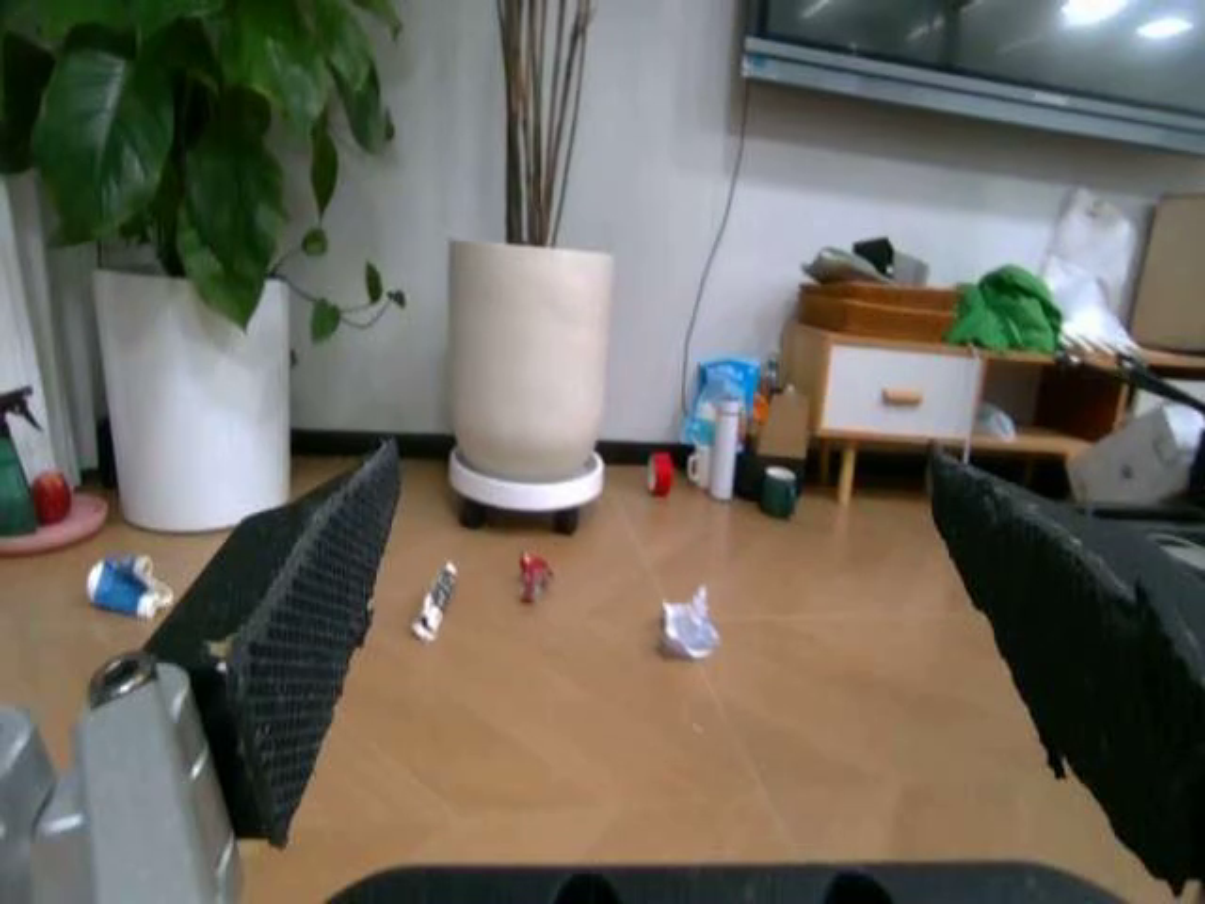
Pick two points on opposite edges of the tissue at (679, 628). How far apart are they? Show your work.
Real size: about 9.7 cm
Opposite edges: (661, 634), (712, 619)
Size in pixels = sqrt((712 - 661)^2 + (634 - 619)^2) = 53 px
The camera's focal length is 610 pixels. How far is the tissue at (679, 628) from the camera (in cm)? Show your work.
Depth = focal length * real size / size in pixels = 610 * 9.7 / 53 = 111.6 cm
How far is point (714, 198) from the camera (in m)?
1.891
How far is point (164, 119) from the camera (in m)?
1.046
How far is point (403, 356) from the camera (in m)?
1.826
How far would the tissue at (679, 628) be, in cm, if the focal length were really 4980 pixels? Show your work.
Depth = focal length * real size / size in pixels = 4980 * 9.7 / 53 = 911.4 cm
